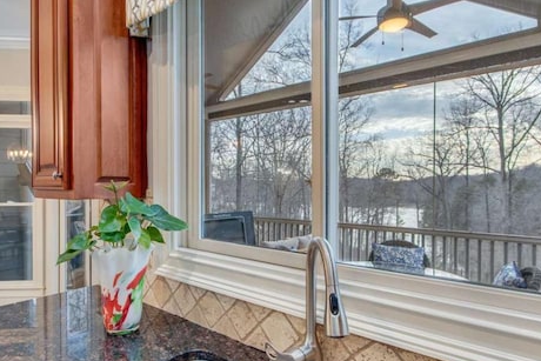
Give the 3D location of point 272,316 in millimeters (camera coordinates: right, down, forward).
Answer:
(3, 406, 1048)

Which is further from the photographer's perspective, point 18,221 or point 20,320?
point 18,221

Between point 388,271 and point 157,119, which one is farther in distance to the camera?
point 157,119

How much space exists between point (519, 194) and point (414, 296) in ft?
2.29

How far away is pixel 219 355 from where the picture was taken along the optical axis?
3.38 feet

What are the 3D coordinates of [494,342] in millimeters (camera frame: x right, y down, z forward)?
(436, 319, 722)

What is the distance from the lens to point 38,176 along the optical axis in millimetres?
1506

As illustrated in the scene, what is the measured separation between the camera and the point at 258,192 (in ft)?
4.76

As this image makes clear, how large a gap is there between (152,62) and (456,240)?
52.8 inches

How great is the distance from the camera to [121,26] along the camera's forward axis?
55.6 inches

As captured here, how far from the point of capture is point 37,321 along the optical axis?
48.5 inches

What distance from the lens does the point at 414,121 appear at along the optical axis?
2.10 metres

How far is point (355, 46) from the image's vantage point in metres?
1.63

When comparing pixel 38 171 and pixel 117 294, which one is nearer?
pixel 117 294

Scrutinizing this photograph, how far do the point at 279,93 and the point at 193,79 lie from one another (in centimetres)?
35

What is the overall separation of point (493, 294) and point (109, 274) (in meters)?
1.04

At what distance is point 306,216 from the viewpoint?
122cm

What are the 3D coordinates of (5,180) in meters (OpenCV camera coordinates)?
(-2.77, 0.00, 3.52)

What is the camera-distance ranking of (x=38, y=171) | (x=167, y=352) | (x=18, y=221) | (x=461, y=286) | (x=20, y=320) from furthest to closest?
1. (x=18, y=221)
2. (x=38, y=171)
3. (x=20, y=320)
4. (x=167, y=352)
5. (x=461, y=286)

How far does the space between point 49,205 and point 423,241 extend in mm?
3540

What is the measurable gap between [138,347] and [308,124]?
35.7 inches

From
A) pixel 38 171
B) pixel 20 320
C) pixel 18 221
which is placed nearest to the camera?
pixel 20 320

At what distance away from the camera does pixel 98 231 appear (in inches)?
42.9
